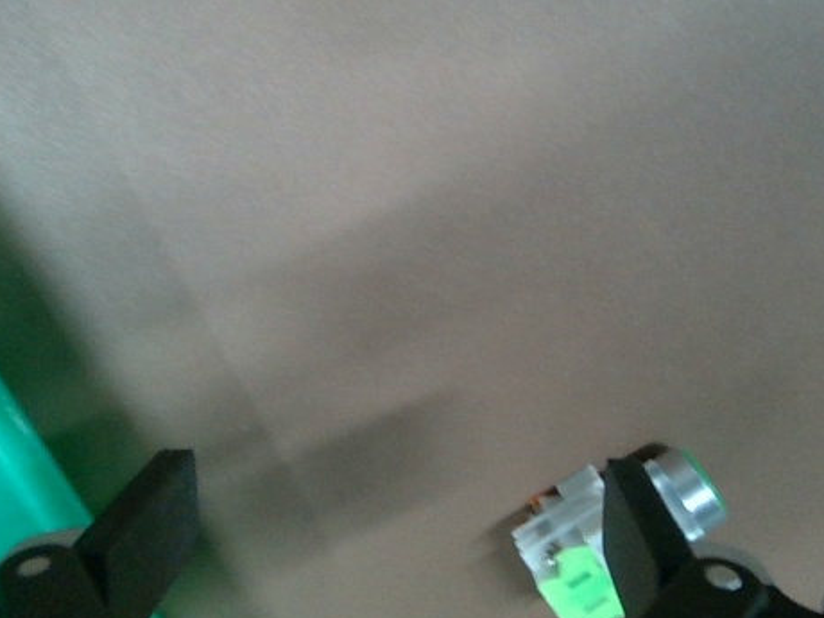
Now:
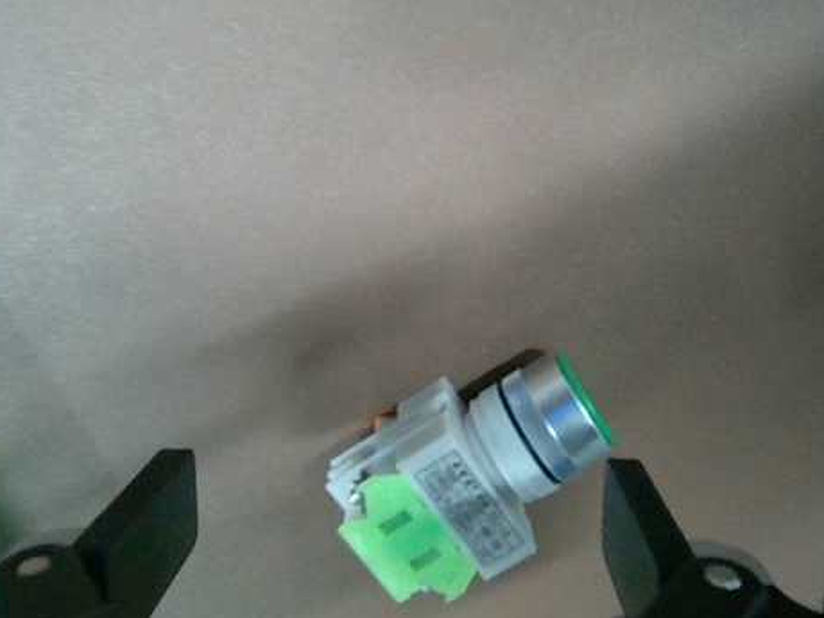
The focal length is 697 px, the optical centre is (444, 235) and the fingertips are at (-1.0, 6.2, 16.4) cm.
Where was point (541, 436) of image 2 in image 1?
[679, 509]
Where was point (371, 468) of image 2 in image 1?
[559, 541]
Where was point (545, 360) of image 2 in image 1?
[673, 454]
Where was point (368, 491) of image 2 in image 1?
[563, 560]
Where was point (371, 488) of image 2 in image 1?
[565, 556]
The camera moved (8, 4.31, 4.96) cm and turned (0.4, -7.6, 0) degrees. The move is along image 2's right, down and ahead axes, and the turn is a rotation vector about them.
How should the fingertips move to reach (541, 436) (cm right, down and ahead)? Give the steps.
In image 1: (679, 509)
Lens distortion: small
With the camera's turn undone = (679, 509) rotated by (-0.4, 7.6, 0) degrees = (788, 530)
Parallax in x = 788 - 541 = 247 px
Pixels from centre = 788 - 444 = 344 px
Depth = (focal length × move right - pixels from centre × move ahead) / parallax = (697 × 8 - 344 × 4.96) / 247 = (5576 - 1706.24) / 247 = 3869.76 / 247 = 15.7 cm
Right of the camera = (x - centre x) × depth / focal length = (541 - 444) × 15.7 / 697 = 2.2 cm
Down from the camera = (y - centre y) × depth / focal length = (436 - 235) × 15.7 / 697 = 4.5 cm
From the fingertips = (right, down, depth) - fingertips = (2.2, 4.5, 15.7) - (-1.0, 6.2, 16.4) = (3.2, -1.7, -0.7) cm
Between the fingers? maybe
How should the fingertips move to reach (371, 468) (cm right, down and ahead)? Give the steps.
In image 1: (559, 541)
Lens distortion: small
With the camera's turn undone = (559, 541) rotated by (-0.4, 7.6, 0) degrees = (657, 557)
Parallax in x = 657 - 371 = 286 px
Pixels from centre = 657 - 444 = 213 px
Depth = (focal length × move right - pixels from centre × move ahead) / parallax = (697 × 8 - 213 × 4.96) / 286 = (5576 - 1056.48) / 286 = 4519.52 / 286 = 15.8 cm
Right of the camera = (x - centre x) × depth / focal length = (371 - 444) × 15.8 / 697 = -1.7 cm
Down from the camera = (y - centre y) × depth / focal length = (468 - 235) × 15.8 / 697 = 5.3 cm
From the fingertips = (right, down, depth) - fingertips = (-1.7, 5.3, 15.8) - (-1.0, 6.2, 16.4) = (-0.7, -0.9, -0.6) cm
Between the fingers? yes
